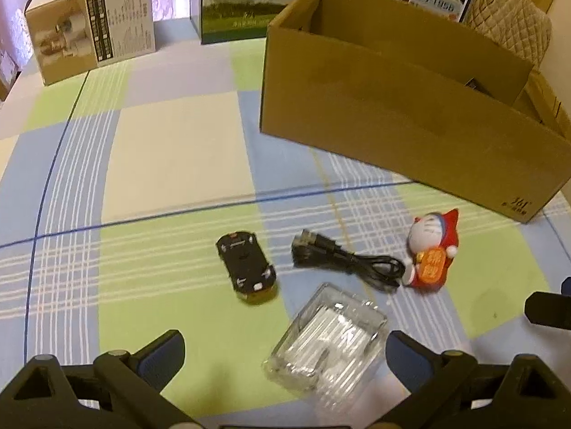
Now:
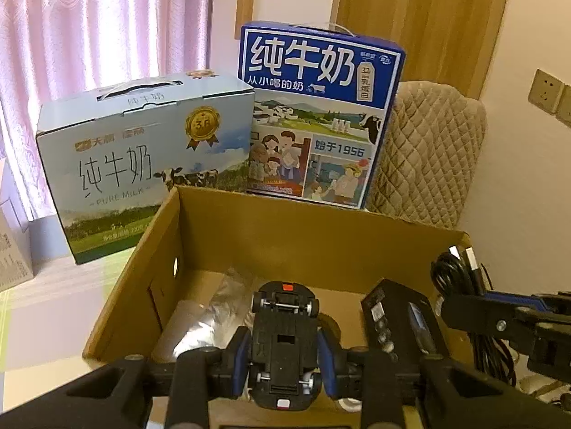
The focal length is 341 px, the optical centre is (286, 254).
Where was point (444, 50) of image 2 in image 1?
out of view
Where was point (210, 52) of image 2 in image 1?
out of view
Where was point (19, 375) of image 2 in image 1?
[139, 110]
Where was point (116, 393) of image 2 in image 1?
on the gripper
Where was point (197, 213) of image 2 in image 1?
[332, 3]
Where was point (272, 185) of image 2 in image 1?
hidden
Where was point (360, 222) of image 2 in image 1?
[459, 32]
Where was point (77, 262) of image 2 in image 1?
[203, 43]
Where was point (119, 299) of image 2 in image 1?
[291, 15]
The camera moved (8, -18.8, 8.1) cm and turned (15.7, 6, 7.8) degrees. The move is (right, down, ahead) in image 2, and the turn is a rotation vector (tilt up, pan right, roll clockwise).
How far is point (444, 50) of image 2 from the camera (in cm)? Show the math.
In image 1: out of view, so can't triangulate
Depth ≈ 59.2 cm
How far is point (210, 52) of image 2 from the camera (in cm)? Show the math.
In image 1: out of view, so can't triangulate
Depth ≈ 111.1 cm
